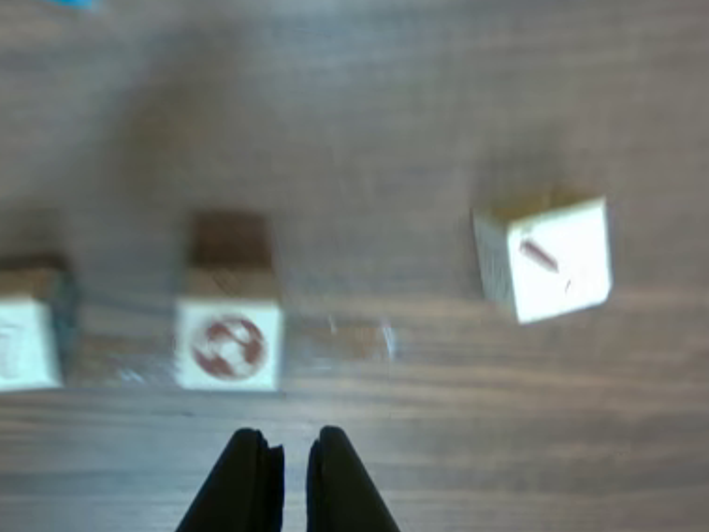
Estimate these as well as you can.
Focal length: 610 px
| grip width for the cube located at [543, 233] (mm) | 39 |
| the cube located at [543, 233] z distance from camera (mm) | 183 |
